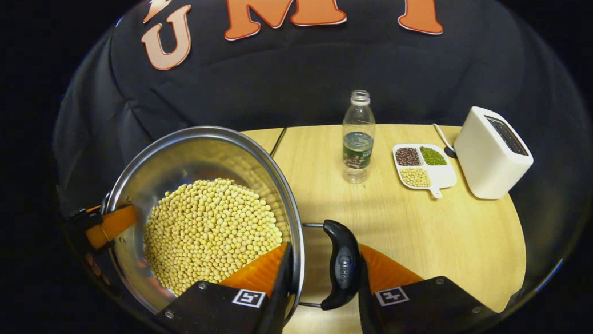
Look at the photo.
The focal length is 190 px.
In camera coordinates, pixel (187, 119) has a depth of 66.2 centimetres.
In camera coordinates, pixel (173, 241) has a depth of 17.8 centimetres.
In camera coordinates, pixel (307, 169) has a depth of 47.4 centimetres.
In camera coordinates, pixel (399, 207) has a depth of 33.7 centimetres.
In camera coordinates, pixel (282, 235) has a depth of 17.1 centimetres.
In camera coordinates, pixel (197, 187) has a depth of 22.3 centimetres.
